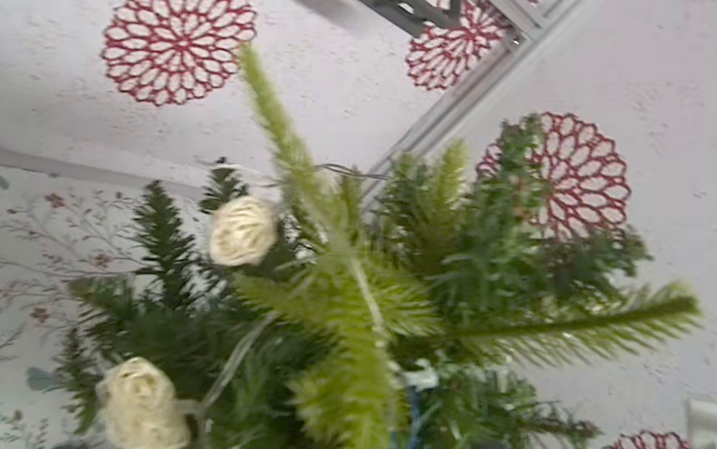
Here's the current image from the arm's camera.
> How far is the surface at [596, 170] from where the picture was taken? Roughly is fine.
It's 31 in away.
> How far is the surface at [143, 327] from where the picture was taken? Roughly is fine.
It's 11 in away.
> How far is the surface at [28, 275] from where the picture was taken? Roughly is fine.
It's 18 in away.
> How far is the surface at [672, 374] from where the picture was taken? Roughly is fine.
It's 29 in away.
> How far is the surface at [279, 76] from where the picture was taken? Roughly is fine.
It's 26 in away.
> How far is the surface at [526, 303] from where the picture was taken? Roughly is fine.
It's 9 in away.
